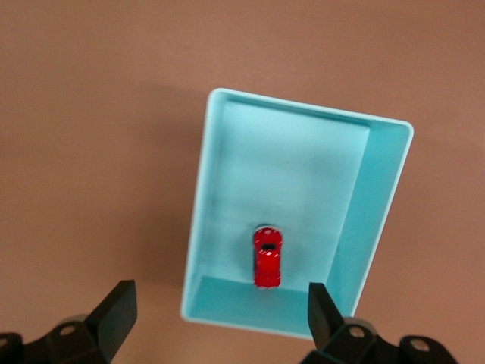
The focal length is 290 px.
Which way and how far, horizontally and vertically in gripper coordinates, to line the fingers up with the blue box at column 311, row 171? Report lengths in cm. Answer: right by 11.5 and up by 4.5
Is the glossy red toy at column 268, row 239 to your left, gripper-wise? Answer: no
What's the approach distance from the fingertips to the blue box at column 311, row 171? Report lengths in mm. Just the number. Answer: 291
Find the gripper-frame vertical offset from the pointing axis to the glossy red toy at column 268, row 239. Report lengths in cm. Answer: down by 6.1
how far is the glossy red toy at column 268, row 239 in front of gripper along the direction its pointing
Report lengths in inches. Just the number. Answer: 11.3
